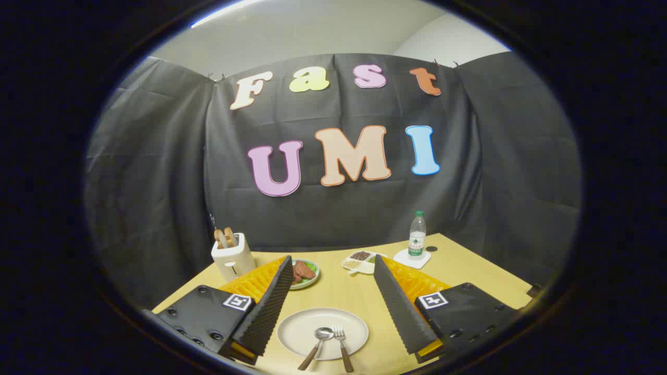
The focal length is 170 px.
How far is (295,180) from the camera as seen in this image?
86.4cm

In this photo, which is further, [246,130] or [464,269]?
[246,130]

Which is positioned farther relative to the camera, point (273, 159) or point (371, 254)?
point (273, 159)

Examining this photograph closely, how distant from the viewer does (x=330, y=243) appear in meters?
0.909

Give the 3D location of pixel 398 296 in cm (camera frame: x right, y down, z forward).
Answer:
(3.5, 6.6, 7.5)

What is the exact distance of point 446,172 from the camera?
0.866 m

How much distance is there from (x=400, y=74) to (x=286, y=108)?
0.801m

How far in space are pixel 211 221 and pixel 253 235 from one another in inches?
13.11

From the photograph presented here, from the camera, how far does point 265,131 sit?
83.0 cm

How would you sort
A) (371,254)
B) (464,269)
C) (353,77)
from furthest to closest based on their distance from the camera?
(353,77) → (371,254) → (464,269)

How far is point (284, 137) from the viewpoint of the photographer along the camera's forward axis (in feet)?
2.746

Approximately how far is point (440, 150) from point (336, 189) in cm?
68.6

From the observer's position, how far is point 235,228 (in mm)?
882

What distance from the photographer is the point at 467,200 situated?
0.875 meters

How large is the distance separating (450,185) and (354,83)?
90.8 cm

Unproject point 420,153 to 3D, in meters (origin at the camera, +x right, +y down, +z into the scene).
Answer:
(0.473, -0.268, 0.865)

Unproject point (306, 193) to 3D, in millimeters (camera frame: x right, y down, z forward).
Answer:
(-158, -6, 874)

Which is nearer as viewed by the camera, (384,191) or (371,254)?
(371,254)

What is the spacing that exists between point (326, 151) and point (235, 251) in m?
0.670

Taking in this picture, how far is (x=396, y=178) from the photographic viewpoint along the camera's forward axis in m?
0.879

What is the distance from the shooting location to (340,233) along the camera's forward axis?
904 mm

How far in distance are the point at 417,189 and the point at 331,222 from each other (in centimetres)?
52.3

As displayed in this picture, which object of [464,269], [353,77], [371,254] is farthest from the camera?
[353,77]
